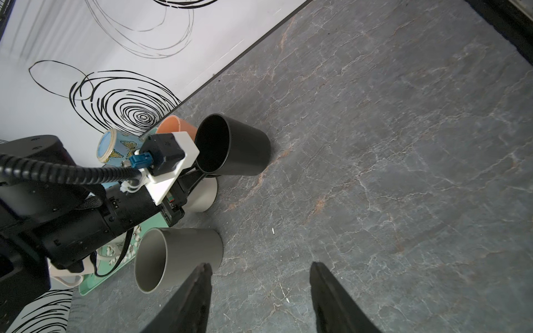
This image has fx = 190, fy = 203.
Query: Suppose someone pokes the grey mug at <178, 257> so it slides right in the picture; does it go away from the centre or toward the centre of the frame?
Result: toward the centre
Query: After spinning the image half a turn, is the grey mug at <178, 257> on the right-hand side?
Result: yes
